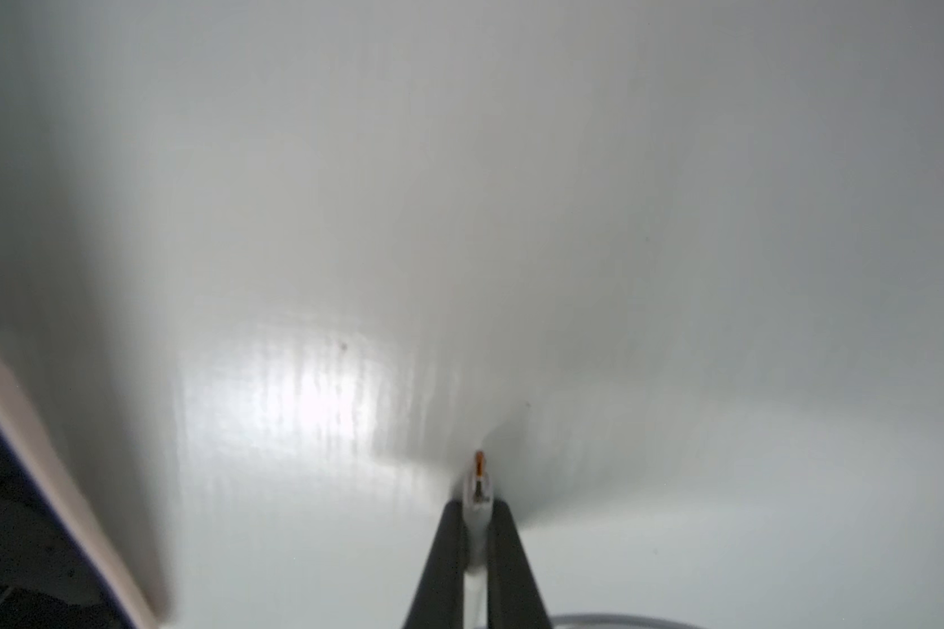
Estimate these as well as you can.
How far is the plug at pixel (479,481) from where the picture was taken, in cm? 9 centimeters.
